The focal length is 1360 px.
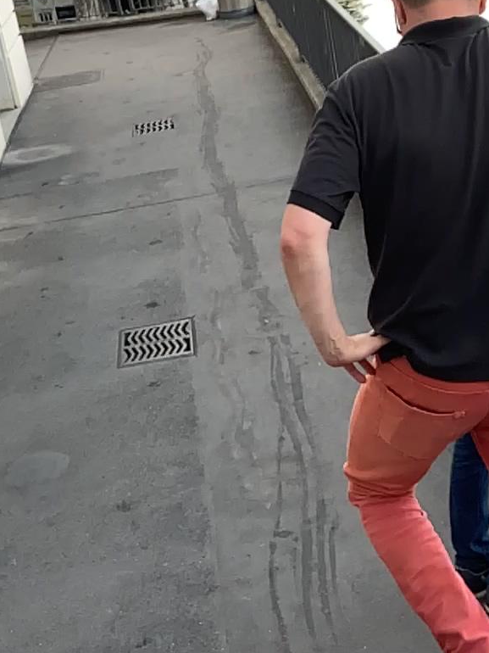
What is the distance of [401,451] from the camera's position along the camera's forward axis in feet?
9.03

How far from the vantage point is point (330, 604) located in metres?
4.65

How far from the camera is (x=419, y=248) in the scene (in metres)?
2.50

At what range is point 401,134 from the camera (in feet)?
7.96

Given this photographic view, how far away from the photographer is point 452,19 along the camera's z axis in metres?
2.47
